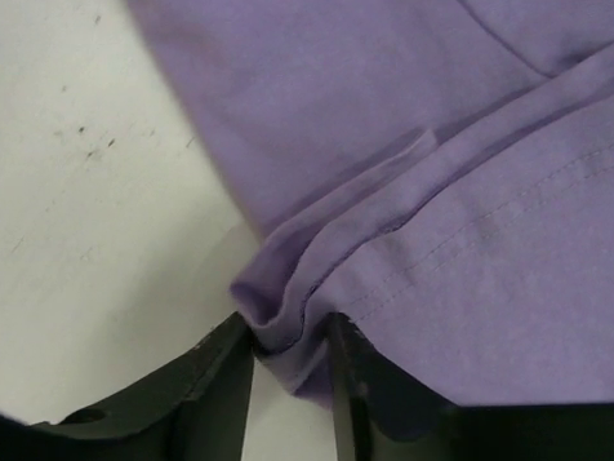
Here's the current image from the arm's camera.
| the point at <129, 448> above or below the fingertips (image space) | below |
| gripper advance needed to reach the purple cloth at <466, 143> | 3.2 cm |
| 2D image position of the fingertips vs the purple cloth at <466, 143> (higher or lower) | lower |
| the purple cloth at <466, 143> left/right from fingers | right 5.0 cm |
